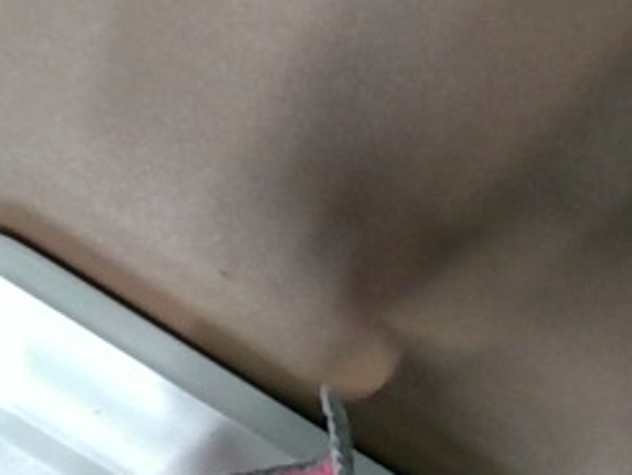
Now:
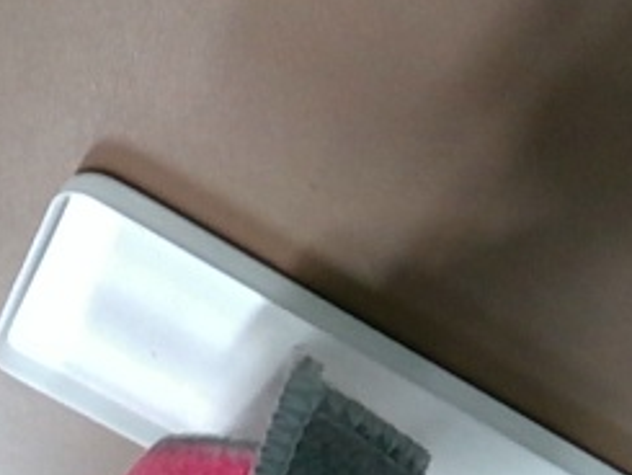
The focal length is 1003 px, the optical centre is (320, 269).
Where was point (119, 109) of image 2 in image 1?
[8, 169]
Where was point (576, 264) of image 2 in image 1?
[533, 393]
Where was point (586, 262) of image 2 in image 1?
[545, 392]
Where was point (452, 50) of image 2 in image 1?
[356, 144]
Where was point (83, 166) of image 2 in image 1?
out of view
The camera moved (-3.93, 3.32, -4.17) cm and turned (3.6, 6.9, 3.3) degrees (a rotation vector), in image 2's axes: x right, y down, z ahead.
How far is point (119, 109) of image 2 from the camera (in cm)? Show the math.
Match in image 1: (8, 169)
Lens distortion: small
Corrected for the turn = (8, 169) rotated by (-3.6, -6.9, -3.3) degrees = (-133, 252)
Disparity in x = -133 − 119 = -252 px
Pixels from centre = -133 − 320 = -453 px
Depth = (focal length × move right − pixels from centre × move ahead) ÷ disparity = (1003 × (-3.93) − (-453) × (-4.17)) ÷ (-252) = (-3941.79 − 1889.01) ÷ (-252) = -5830.8 ÷ (-252) = 23.1 cm
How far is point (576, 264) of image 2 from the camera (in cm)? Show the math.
Match in image 1: (533, 393)
Lens distortion: small
Corrected for the turn = (533, 393) rotated by (-3.6, -6.9, -3.3) degrees = (419, 446)
Disparity in y = 446 − 264 = 182 px
Pixels from centre = 446 − 269 = 177 px
Depth = (focal length × move down − pixels from centre × move ahead) ÷ disparity = (1003 × 3.32 − 177 × (-4.17)) ÷ 182 = (3329.96 − (-738.09)) ÷ 182 = 4068.05 ÷ 182 = 22.4 cm
